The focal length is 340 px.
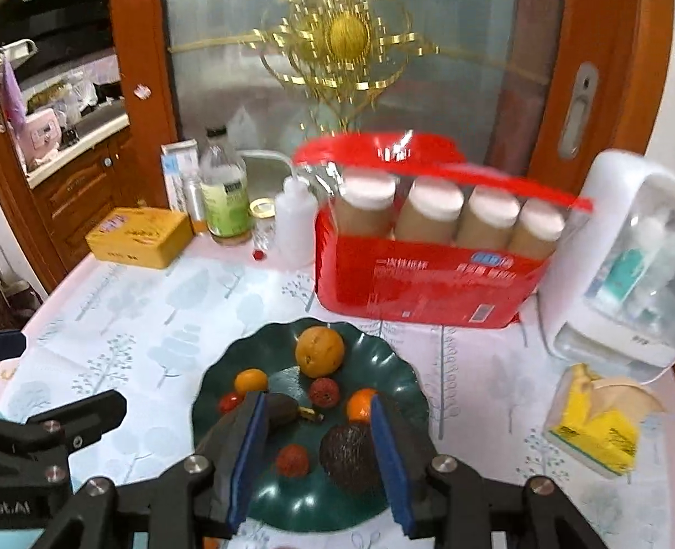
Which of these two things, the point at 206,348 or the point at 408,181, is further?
the point at 206,348

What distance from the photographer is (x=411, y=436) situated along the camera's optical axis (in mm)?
89

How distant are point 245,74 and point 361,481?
56.4cm

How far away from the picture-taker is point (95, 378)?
332mm

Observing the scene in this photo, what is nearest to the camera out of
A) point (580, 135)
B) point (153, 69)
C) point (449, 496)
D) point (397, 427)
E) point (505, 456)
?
point (449, 496)

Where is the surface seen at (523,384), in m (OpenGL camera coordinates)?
(0.240, -0.133, -0.368)

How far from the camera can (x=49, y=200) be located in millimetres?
921

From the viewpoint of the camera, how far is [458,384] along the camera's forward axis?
36.8cm

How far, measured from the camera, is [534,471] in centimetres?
28.1

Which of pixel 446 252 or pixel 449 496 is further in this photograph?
pixel 446 252

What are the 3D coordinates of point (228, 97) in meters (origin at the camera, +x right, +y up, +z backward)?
(-0.174, 0.300, -0.487)

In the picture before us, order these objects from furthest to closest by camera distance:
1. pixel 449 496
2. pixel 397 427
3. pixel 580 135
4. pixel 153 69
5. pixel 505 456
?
pixel 153 69 > pixel 580 135 > pixel 505 456 > pixel 397 427 > pixel 449 496

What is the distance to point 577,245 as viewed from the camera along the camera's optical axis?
34.5 cm

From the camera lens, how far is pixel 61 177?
961 millimetres

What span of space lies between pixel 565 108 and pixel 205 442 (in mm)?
554

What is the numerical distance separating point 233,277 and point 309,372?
210 millimetres

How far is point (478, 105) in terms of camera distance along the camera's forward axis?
43.1 centimetres

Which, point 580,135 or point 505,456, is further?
point 580,135

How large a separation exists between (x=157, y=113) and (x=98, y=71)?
1722 millimetres

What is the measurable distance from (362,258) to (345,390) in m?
0.143

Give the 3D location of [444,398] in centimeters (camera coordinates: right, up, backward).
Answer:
(12.4, -13.8, -35.4)

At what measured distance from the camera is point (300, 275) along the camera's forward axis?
0.491m

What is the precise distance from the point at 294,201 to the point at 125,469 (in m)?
0.388
